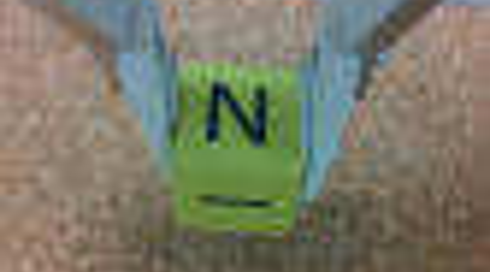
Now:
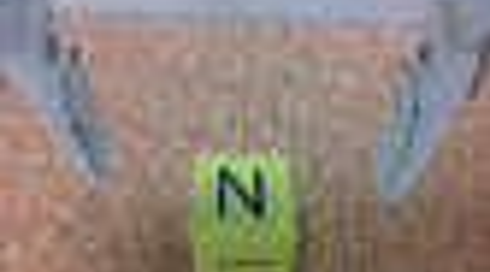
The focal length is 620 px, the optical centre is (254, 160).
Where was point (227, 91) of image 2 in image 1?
[235, 64]
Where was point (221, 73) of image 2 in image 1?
[233, 45]
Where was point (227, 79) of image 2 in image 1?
[238, 52]
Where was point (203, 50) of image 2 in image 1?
[219, 20]
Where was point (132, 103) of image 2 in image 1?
hidden
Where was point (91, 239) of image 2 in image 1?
[66, 205]
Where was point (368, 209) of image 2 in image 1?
[367, 200]
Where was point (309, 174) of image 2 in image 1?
hidden
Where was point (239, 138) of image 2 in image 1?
hidden
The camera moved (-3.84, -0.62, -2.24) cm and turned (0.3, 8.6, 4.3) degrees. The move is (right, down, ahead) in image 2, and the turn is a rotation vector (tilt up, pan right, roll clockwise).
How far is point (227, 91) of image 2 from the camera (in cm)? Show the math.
Same point in image 1: (235, 64)
Lens distortion: small
Corrected for the turn = (235, 64) rotated by (-0.3, -8.6, -4.3) degrees = (134, 71)
Shift in x = 134 − 227 = -93 px
Pixels from centre = 134 − 254 = -120 px
Depth = (focal length × move right − pixels from centre × move ahead) ÷ shift = (620 × (-3.84) − (-120) × (-2.24)) ÷ (-93) = (-2380.8 − 268.8) ÷ (-93) = -2649.6 ÷ (-93) = 28.5 cm
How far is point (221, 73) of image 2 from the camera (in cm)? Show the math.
Same point in image 1: (233, 45)
Lens distortion: small
Corrected for the turn = (233, 45) rotated by (-0.3, -8.6, -4.3) degrees = (130, 52)
Shift in x = 130 − 221 = -91 px
Pixels from centre = 130 − 254 = -124 px
Depth = (focal length × move right − pixels from centre × move ahead) ÷ shift = (620 × (-3.84) − (-124) × (-2.24)) ÷ (-91) = (-2380.8 − 277.76) ÷ (-91) = -2658.56 ÷ (-91) = 29.2 cm
